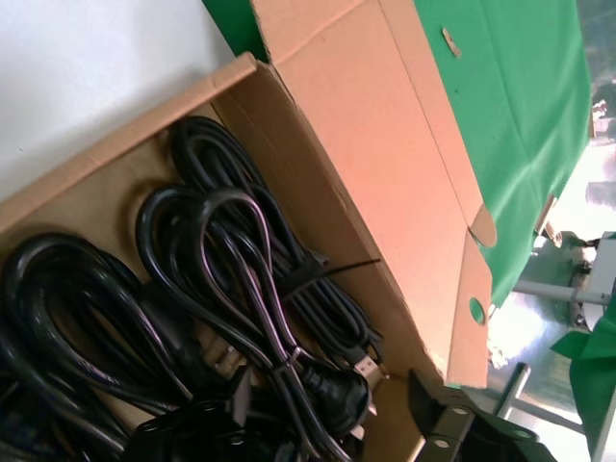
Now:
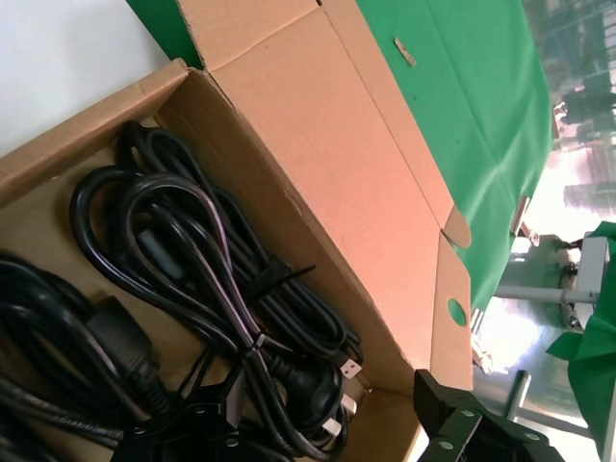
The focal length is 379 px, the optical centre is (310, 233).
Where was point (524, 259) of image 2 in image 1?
[537, 253]
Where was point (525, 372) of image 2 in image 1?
[524, 365]
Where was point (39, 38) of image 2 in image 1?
[112, 20]
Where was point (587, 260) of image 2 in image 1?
[602, 262]
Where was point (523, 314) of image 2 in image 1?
[529, 308]
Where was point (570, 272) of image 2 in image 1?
[582, 271]
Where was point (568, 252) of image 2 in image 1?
[583, 250]
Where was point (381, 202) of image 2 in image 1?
[417, 198]
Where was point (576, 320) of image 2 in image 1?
[582, 319]
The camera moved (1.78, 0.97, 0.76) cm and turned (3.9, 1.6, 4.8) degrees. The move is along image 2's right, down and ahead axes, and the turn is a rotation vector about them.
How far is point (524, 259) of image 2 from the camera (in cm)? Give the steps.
In image 1: (537, 253)
Lens distortion: small
With the camera's turn undone = (537, 253) rotated by (-3.9, -1.6, -4.8) degrees = (526, 260)
Disparity in x = 526 - 524 = 2 px, too small to triangulate
Depth by eye ~ 246.9 cm
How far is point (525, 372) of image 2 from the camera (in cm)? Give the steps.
In image 1: (524, 365)
Lens distortion: small
With the camera's turn undone = (524, 365) rotated by (-3.9, -1.6, -4.8) degrees = (527, 374)
Disparity in x = 527 - 525 = 2 px, too small to triangulate
Depth by eye ~ 227.7 cm
